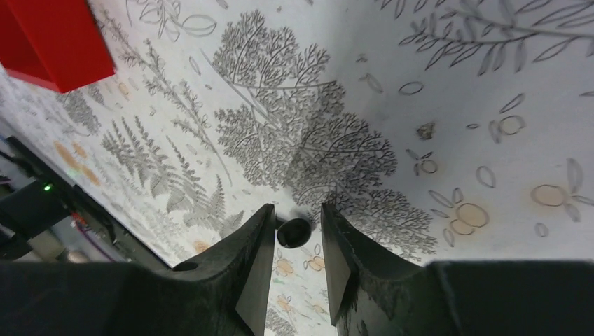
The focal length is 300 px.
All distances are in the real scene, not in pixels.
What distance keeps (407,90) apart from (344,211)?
67 mm

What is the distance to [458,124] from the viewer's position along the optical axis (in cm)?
9.5

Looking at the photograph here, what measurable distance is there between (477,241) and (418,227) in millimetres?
22

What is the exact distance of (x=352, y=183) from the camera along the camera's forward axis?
0.435 feet

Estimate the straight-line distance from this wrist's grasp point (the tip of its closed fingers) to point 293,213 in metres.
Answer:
0.021

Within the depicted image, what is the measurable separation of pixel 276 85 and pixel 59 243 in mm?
947

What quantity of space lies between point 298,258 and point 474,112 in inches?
5.43

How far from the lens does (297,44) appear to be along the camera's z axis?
109 millimetres

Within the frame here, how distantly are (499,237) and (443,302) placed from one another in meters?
0.098

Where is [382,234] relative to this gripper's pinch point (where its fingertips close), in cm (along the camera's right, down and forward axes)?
(3.9, 1.1, -0.9)

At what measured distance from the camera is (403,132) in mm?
107

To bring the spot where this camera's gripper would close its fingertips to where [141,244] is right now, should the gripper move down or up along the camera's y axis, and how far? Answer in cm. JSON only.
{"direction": "down", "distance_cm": 7.5}

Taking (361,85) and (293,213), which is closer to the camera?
(361,85)

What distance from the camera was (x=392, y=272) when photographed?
3.8cm

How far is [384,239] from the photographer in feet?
0.466

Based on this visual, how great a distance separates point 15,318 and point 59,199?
1.590 ft

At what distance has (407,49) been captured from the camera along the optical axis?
0.090 m

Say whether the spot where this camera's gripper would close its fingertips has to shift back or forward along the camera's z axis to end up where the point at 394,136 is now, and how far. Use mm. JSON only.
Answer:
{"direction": "back", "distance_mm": 40}

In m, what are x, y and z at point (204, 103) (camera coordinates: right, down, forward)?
(-0.049, -0.035, 0.156)

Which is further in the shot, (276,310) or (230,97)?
(276,310)

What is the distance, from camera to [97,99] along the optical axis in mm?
217

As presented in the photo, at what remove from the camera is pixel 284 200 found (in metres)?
0.166

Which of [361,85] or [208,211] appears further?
[208,211]

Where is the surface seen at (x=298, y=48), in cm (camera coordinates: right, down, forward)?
(-0.1, -4.5, 11.0)

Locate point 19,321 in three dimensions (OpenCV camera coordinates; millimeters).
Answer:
(-28, 15, 30)

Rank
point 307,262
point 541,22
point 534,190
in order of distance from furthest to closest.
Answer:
point 307,262 → point 534,190 → point 541,22

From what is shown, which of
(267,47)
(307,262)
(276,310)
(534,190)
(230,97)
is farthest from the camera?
(276,310)
